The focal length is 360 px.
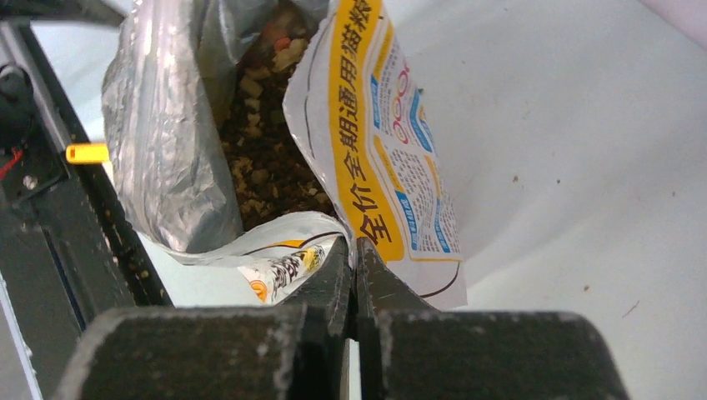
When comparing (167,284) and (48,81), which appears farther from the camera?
(48,81)

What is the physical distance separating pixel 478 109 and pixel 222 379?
18.40 inches

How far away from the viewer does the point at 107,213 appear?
0.443 m

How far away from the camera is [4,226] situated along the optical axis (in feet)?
1.420

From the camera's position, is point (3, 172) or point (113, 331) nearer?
point (113, 331)

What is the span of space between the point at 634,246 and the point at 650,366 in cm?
12.0

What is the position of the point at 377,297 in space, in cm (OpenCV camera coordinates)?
(0.5, 2.2, 8.4)

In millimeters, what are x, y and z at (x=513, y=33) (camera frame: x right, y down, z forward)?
(213, -227, 481)

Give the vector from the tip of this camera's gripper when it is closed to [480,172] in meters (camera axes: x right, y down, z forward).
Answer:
(0.147, -0.051, 0.273)

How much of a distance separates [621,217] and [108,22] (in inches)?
19.60

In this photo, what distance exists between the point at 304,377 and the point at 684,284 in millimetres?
488

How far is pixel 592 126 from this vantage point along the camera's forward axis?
432 millimetres

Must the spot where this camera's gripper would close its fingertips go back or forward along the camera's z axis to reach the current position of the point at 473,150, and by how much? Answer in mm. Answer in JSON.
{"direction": "forward", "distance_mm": 282}

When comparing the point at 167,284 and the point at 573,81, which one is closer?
the point at 167,284

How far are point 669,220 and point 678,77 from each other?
0.636 feet

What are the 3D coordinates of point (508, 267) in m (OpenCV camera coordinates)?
(0.165, 0.071, 0.386)

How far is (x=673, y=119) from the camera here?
42.9cm

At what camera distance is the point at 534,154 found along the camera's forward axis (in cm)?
42.5

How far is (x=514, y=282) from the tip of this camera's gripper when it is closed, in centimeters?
29.5

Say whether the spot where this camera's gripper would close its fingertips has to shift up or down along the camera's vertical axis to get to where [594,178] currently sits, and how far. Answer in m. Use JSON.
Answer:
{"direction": "up", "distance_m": 0.043}

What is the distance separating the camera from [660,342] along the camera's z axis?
0.355 m

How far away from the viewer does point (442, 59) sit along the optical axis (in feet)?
1.560

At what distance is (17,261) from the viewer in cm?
41.8

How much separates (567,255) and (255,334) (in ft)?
1.406

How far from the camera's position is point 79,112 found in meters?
0.485

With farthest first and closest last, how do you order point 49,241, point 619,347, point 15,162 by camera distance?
point 15,162 → point 49,241 → point 619,347

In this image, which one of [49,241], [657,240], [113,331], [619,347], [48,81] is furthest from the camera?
[48,81]
